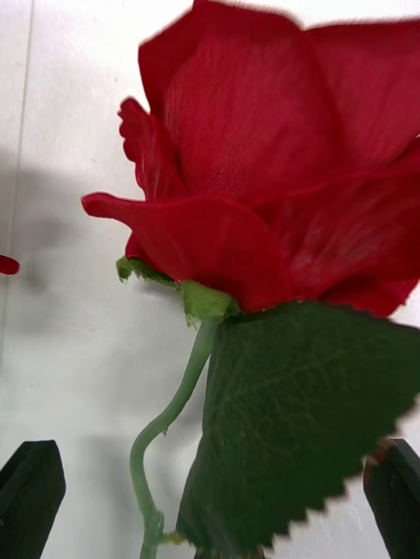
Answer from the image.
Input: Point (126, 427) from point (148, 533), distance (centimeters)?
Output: 3.4 cm
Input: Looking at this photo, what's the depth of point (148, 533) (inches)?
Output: 4.5 in
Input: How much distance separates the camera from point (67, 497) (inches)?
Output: 5.1 in
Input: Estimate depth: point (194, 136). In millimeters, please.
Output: 61 mm
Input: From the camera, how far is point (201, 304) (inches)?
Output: 2.5 in
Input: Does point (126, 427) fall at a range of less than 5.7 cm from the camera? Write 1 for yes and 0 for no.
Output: 0
